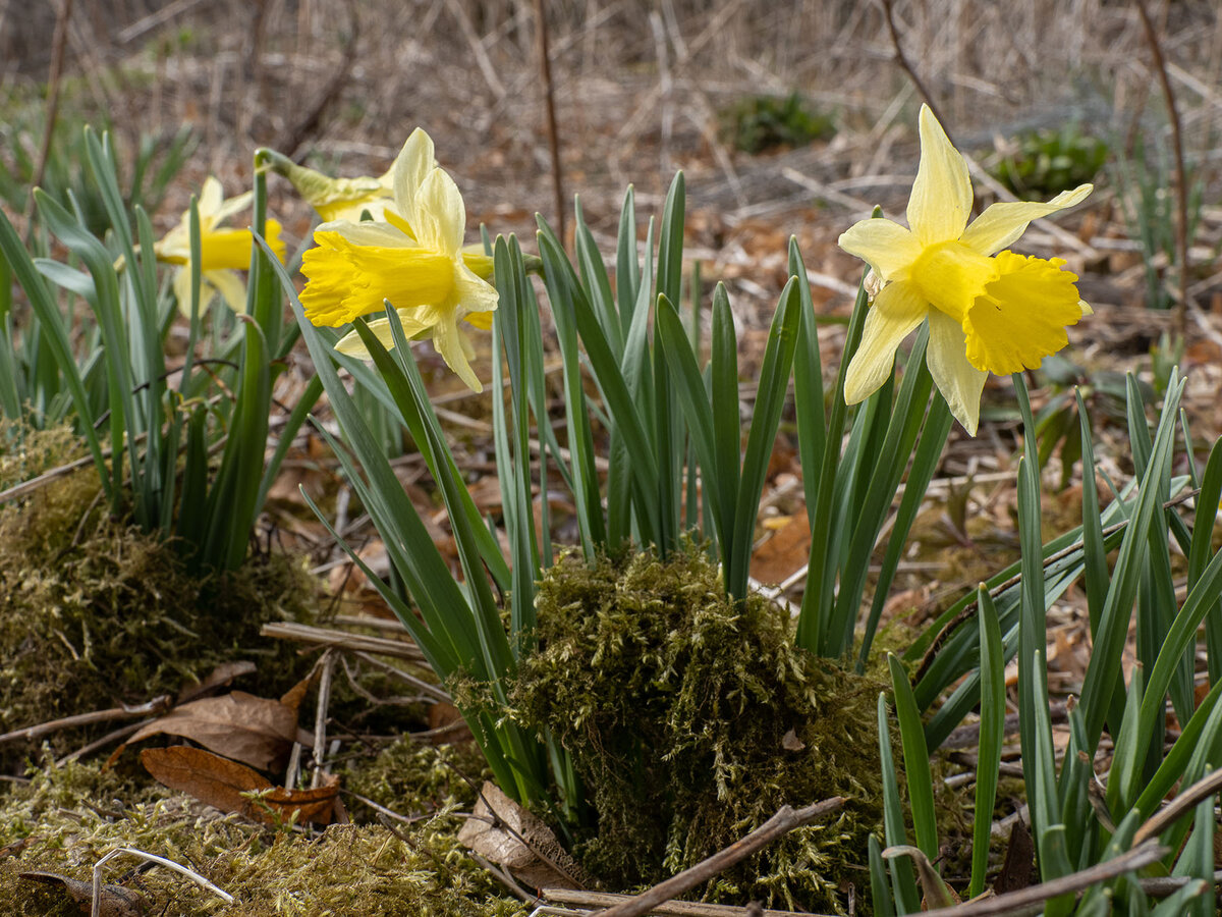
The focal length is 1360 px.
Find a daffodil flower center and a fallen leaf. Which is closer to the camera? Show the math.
Daffodil flower center: pixel (371, 279), depth ≈ 34.7 cm
Fallen leaf: pixel (238, 781), depth ≈ 41.2 cm
Comparison: 34.7 < 41.2
Answer: daffodil flower center
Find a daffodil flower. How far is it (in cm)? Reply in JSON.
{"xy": [959, 283], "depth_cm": 31.8}
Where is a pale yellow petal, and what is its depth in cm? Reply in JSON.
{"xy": [939, 185], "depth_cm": 32.3}
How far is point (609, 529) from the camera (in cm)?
39.0
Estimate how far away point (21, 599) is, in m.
0.446
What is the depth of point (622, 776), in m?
0.363
